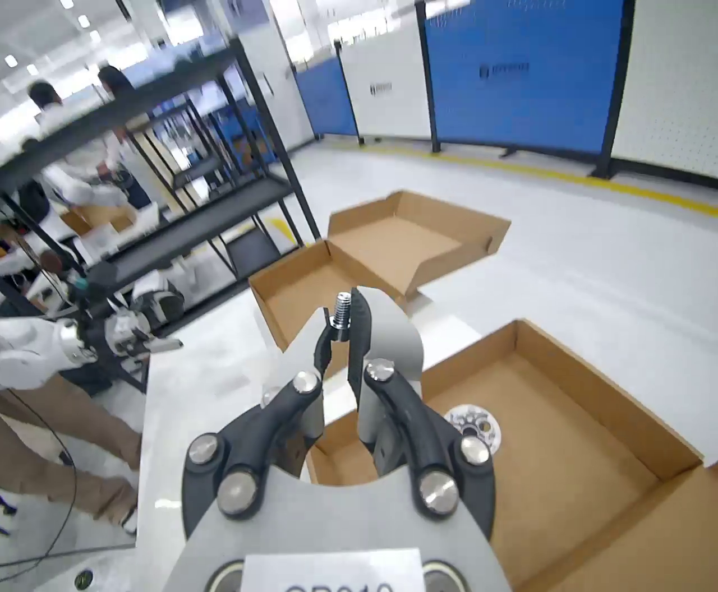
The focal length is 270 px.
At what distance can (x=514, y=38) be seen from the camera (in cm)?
145.4

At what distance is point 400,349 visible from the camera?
0.095 m

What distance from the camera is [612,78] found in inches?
45.93

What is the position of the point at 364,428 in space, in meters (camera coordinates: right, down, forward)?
(0.004, 0.047, 0.091)

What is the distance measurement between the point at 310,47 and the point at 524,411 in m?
4.812

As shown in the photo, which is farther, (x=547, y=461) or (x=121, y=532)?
(x=121, y=532)

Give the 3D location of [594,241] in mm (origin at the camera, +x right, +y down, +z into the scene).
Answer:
(1136, -235, 1188)

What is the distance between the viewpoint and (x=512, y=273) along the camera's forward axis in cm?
119.9

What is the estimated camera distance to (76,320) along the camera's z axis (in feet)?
1.253

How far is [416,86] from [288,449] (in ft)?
9.494

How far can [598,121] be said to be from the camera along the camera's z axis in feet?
4.271

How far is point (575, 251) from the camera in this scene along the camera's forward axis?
118.1 centimetres

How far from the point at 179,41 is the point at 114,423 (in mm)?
4080

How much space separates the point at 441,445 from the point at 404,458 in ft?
0.035

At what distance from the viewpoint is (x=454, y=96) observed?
1.963 metres

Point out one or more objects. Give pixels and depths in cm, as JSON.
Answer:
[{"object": "small threaded bolt", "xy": [339, 315], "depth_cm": 12.2}]

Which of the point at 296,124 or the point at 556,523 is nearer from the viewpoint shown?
the point at 556,523

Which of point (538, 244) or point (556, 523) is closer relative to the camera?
point (556, 523)
